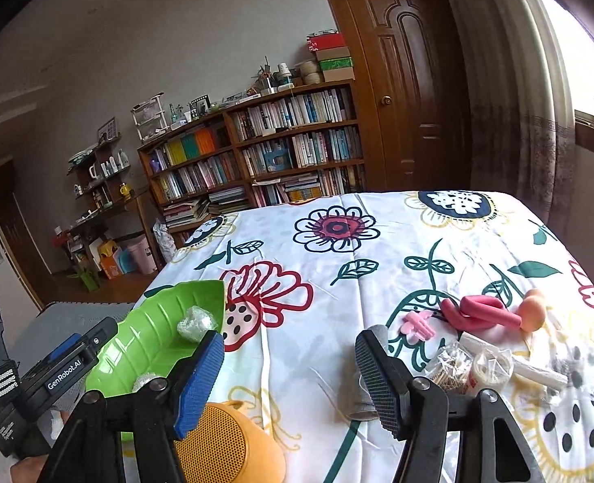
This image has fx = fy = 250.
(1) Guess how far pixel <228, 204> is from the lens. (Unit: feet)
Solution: 5.8ft.
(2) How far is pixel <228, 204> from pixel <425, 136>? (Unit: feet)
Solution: 4.9ft.
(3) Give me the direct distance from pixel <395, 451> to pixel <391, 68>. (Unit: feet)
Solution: 6.1ft.
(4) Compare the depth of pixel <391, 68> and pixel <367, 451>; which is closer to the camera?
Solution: Pixel <367, 451>.
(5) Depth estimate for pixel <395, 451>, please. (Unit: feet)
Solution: 0.4ft.
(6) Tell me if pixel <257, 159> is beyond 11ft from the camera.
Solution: No.
